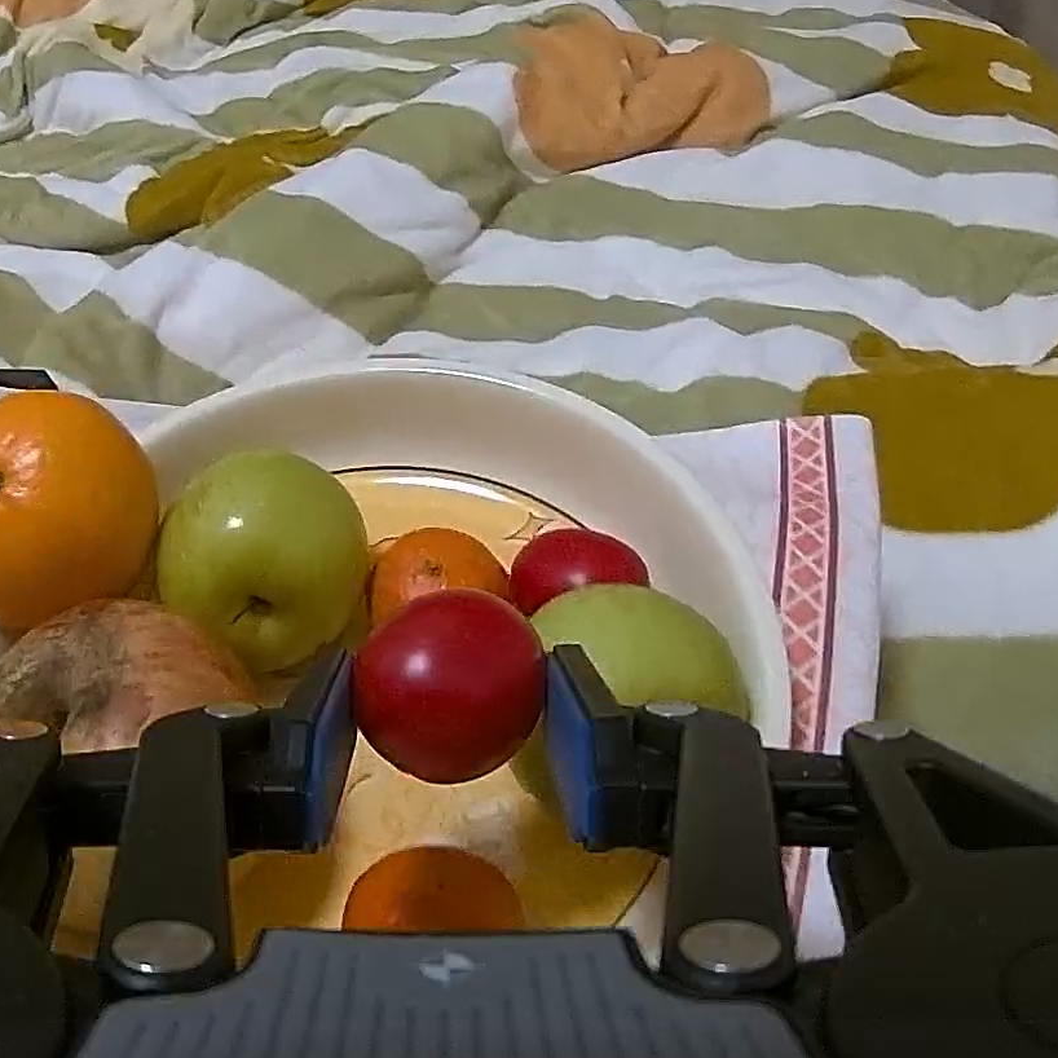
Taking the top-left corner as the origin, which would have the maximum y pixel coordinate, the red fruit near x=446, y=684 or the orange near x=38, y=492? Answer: The red fruit.
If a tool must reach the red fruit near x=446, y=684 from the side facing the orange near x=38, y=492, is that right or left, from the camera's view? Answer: Left.
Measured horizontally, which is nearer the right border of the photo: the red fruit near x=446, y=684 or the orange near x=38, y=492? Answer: The red fruit.
